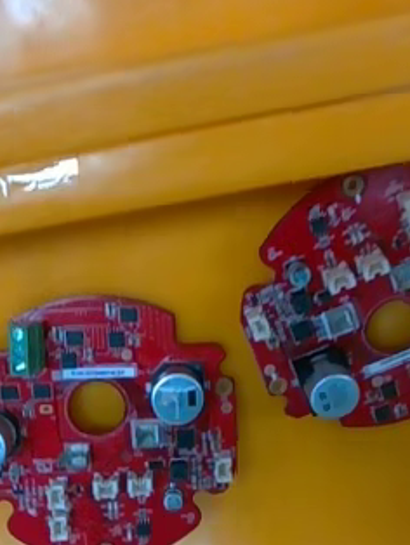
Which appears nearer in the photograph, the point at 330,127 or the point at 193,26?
the point at 330,127

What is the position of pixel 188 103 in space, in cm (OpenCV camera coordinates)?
(-0.4, -3.6, 14.9)

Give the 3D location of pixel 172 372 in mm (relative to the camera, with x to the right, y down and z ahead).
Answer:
(-10, 32, 215)

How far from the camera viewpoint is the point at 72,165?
15.1cm

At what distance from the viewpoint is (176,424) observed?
0.209 m

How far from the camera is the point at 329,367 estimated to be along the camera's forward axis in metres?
0.211

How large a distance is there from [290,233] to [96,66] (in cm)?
7.7

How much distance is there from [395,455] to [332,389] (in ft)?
0.176

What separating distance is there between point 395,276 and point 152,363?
0.270 ft

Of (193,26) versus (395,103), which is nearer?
(395,103)

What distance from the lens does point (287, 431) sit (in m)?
0.237

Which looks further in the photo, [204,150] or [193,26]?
[193,26]

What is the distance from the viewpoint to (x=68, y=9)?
204 mm

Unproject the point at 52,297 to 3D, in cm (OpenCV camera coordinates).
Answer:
(-5.0, 0.8, 22.2)

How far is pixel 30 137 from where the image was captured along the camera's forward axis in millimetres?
150

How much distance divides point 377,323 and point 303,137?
9.3cm

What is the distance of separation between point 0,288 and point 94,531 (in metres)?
0.089

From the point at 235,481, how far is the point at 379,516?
5.6 cm

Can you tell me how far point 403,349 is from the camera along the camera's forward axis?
0.228 metres

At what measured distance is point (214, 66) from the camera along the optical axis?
5.82 inches

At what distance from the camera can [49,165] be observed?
151 mm
